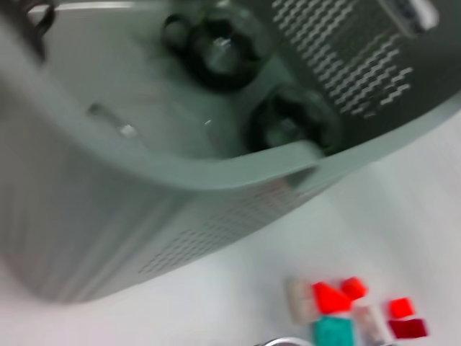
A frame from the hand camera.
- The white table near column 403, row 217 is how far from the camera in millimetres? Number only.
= 467
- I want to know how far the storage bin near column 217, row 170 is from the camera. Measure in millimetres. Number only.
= 117
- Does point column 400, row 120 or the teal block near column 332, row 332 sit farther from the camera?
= point column 400, row 120
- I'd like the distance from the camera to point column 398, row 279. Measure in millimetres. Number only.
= 417
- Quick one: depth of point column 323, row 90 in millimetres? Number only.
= 467
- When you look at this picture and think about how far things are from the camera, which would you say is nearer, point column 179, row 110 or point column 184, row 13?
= point column 179, row 110
